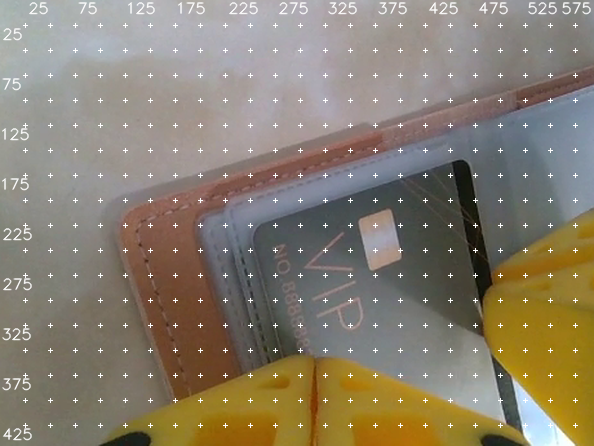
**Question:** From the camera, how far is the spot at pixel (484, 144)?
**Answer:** 4.6 in.

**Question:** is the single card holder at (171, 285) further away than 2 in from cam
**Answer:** Yes.

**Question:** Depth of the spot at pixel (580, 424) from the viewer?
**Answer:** 3.6 in.

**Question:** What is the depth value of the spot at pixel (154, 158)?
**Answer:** 3.6 in.

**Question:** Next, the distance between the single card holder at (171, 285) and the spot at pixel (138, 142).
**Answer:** 1.0 in.

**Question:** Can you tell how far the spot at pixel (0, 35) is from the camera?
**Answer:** 3.1 in.

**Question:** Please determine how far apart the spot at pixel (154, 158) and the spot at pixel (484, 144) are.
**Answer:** 3.0 in.

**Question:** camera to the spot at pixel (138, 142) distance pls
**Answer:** 3.5 in.

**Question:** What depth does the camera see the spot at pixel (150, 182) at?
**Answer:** 3.6 in.

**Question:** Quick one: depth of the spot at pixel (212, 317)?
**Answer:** 3.7 in.

